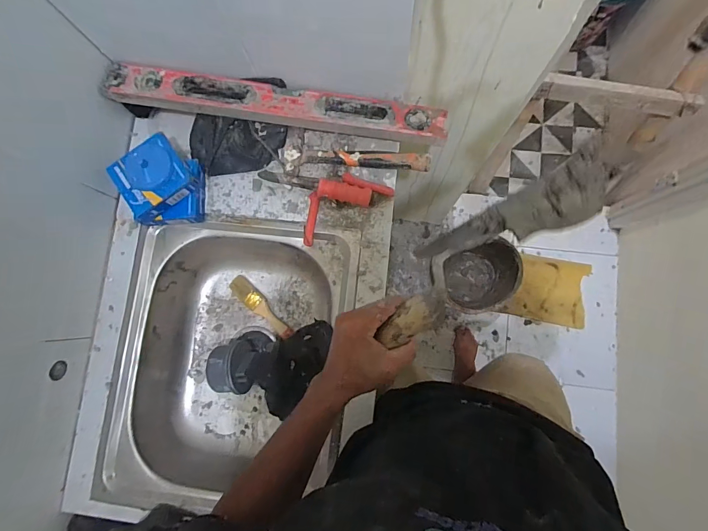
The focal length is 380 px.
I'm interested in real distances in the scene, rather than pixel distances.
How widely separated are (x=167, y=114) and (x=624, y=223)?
154.4cm

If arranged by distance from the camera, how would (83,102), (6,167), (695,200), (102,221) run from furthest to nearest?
(695,200) > (102,221) > (83,102) > (6,167)

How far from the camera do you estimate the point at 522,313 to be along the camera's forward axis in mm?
1432

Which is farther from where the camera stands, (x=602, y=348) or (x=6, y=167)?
(x=602, y=348)

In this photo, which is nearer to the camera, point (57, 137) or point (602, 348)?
point (57, 137)

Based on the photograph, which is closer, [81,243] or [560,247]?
[81,243]

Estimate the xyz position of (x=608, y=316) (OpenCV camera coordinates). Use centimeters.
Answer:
(95.3, 19.0, 140.6)

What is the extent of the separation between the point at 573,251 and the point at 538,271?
15.3 centimetres

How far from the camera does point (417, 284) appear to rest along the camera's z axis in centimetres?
148.1

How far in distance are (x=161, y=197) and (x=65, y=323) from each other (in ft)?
1.114

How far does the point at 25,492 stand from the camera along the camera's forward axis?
587 millimetres

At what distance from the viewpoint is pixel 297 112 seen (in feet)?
2.120

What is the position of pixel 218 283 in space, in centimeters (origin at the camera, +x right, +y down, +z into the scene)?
(-28.2, 3.8, 78.0)

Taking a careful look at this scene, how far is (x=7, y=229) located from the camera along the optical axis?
54.1cm

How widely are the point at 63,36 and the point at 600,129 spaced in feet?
6.023

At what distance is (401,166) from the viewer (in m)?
0.648

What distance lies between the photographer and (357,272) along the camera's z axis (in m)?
0.647

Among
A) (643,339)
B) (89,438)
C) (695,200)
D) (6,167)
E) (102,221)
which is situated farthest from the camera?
(643,339)

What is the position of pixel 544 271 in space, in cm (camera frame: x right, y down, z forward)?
(72.7, 2.2, 143.2)

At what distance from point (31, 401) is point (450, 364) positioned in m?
1.214

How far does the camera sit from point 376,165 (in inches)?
25.59

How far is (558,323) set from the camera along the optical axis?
142.9 centimetres

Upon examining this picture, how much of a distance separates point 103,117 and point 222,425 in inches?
26.33
